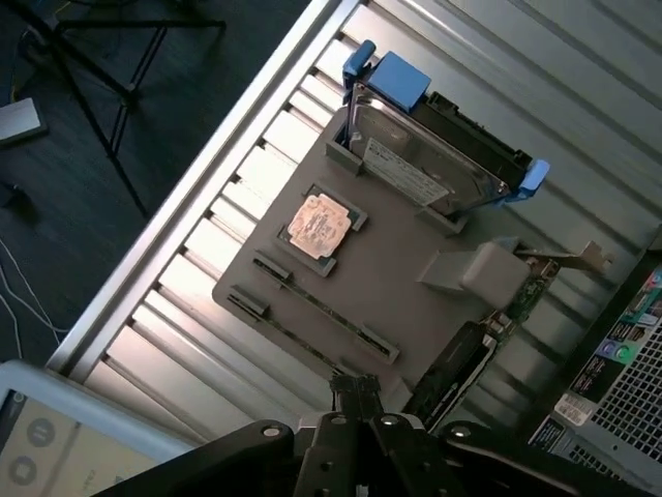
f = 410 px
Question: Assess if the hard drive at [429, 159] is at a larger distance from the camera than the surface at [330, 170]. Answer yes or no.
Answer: no

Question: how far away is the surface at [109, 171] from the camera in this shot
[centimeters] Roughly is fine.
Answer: 120 cm

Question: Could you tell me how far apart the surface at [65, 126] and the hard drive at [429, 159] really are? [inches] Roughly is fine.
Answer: 53 in

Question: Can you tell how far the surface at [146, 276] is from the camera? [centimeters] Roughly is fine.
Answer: 37 cm

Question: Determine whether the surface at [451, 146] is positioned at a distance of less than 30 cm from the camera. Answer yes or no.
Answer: yes

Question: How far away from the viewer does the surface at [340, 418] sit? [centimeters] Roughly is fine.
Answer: 11 cm

